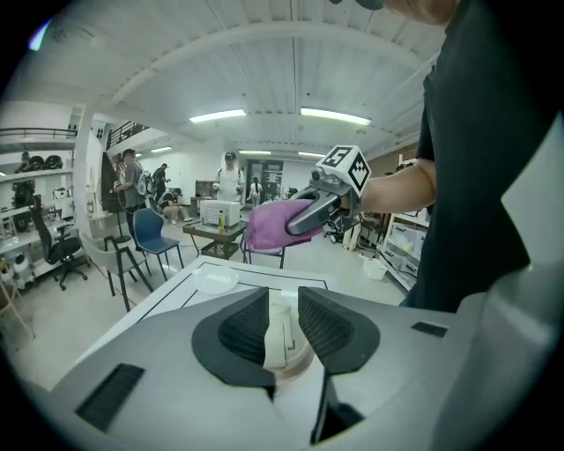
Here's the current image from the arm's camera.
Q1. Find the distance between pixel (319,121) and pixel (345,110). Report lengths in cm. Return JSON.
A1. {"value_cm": 84.6}

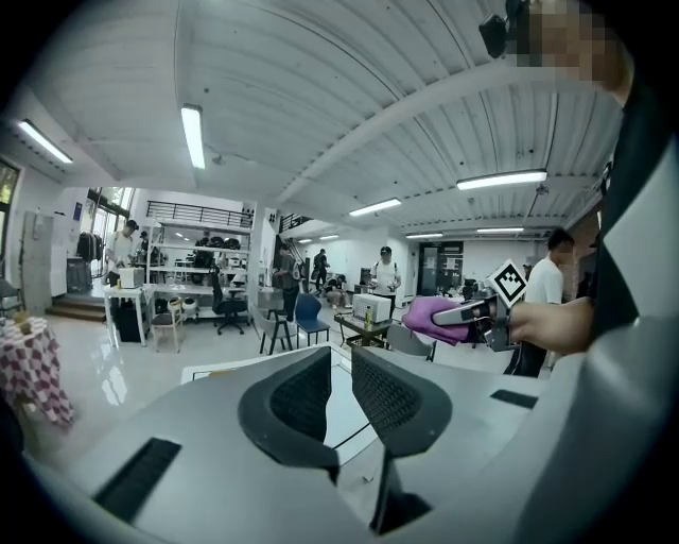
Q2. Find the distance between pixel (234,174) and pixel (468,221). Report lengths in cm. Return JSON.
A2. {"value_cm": 629.5}

